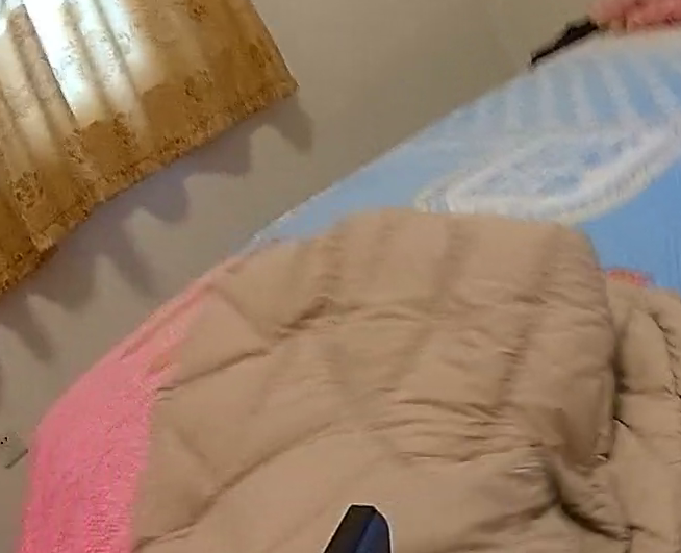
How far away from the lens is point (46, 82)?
1.380 meters

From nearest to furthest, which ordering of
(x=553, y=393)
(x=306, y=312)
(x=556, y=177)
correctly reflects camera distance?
(x=553, y=393)
(x=306, y=312)
(x=556, y=177)

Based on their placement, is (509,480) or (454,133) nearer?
(509,480)

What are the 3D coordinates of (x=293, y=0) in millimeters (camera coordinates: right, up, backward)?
(-186, 814, -1796)

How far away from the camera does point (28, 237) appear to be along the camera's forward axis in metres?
1.434

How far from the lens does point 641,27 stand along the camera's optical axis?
1212 mm

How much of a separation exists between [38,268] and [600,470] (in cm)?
157.5

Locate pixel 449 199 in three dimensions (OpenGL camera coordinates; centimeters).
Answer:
(12.7, 9.2, -75.6)

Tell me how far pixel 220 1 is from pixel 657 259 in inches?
59.39

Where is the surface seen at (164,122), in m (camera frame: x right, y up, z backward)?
(-0.477, 0.399, -1.604)

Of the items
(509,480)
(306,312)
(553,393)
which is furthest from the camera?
(306,312)

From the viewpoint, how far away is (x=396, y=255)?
0.291 meters

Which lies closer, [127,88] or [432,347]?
[432,347]

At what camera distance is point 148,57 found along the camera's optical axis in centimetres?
156.1

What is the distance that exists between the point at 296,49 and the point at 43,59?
75.6 centimetres

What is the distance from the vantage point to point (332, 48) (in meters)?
1.887

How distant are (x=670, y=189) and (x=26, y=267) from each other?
1.406 m

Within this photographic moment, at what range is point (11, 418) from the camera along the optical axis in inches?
58.79

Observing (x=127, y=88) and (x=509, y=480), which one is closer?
(x=509, y=480)

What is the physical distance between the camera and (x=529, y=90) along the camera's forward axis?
1.091m

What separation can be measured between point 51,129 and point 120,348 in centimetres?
82.0

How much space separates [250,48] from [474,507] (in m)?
1.688

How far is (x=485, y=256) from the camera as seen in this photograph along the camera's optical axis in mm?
261
